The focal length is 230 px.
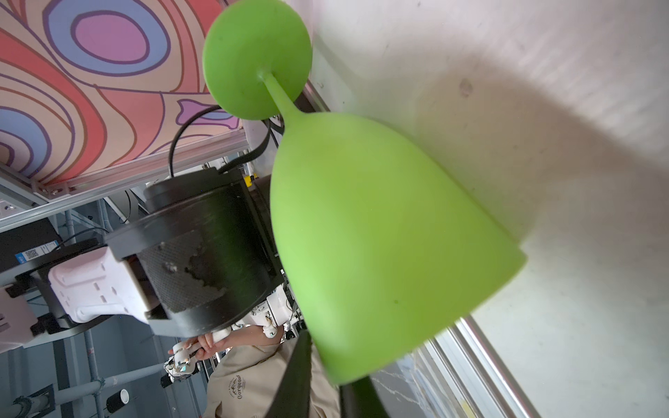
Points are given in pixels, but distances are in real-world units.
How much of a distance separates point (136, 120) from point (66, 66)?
10.0 centimetres

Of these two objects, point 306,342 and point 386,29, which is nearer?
point 306,342

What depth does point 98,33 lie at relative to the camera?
0.943 feet

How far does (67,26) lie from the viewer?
0.887 feet

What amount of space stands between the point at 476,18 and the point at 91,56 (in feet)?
1.419

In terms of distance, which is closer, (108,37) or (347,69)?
(347,69)

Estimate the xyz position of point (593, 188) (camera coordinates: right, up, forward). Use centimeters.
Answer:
(7.6, 0.5, 6.6)

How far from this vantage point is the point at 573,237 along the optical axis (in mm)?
74

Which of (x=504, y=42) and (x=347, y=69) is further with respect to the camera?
(x=347, y=69)

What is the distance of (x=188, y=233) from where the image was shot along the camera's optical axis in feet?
0.404

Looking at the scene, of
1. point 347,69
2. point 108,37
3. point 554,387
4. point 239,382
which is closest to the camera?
point 554,387

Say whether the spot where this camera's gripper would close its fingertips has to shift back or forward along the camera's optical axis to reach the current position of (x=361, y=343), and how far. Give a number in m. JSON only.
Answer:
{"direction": "back", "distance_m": 0.029}

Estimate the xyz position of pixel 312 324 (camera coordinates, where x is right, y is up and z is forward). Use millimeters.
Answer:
(-4, -37, 80)

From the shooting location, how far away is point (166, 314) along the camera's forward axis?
133mm

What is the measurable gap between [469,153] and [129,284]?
0.669 feet

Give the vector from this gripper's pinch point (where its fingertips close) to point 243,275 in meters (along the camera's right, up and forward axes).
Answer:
(-0.047, 0.015, 0.040)

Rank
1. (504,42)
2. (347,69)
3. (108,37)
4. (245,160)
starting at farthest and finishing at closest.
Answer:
(108,37) > (245,160) > (347,69) > (504,42)

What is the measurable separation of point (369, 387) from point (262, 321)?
878 millimetres

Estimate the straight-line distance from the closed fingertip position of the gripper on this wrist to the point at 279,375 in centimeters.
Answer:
89.8

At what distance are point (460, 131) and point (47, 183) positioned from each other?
60.2 centimetres

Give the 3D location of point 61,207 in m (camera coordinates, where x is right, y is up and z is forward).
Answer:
(-0.461, 0.001, 0.412)

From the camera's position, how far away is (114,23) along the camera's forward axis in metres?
0.288

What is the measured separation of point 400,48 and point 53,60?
1.379 ft

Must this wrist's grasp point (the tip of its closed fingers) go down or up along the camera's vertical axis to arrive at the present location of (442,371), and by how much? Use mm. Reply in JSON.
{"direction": "down", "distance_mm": 60}

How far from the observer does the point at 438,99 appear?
0.096m

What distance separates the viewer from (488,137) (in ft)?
0.279

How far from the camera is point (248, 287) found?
137 mm
